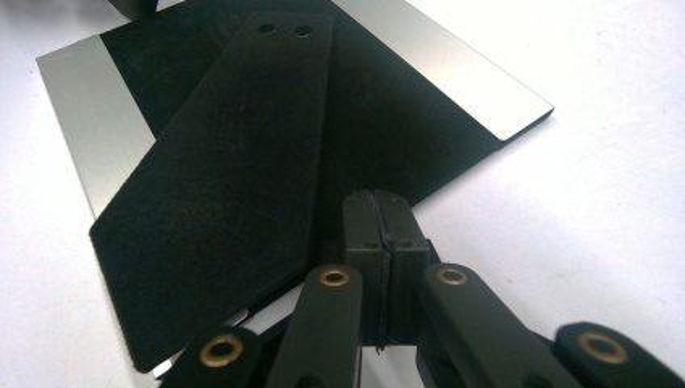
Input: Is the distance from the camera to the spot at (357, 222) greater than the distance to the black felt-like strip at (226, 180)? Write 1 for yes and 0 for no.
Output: 0
